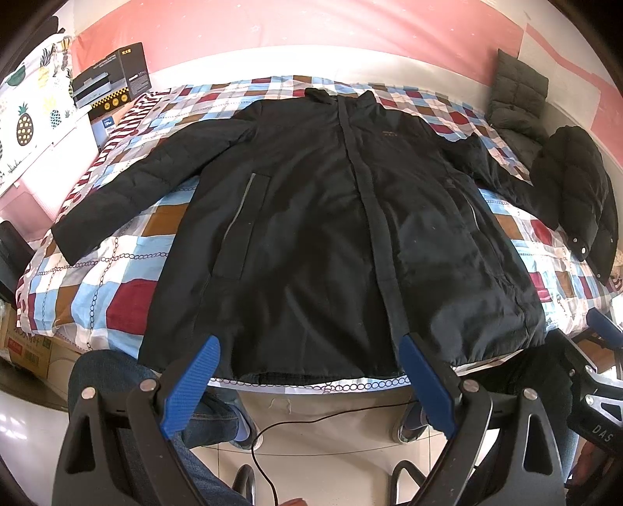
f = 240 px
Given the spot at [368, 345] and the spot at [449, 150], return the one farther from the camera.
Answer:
It would be the spot at [449, 150].
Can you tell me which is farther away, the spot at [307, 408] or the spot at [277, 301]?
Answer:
I think the spot at [307, 408].
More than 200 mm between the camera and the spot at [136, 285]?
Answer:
yes
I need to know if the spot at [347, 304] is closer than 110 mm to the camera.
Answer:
no
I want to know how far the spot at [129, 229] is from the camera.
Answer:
Looks like 292 mm.
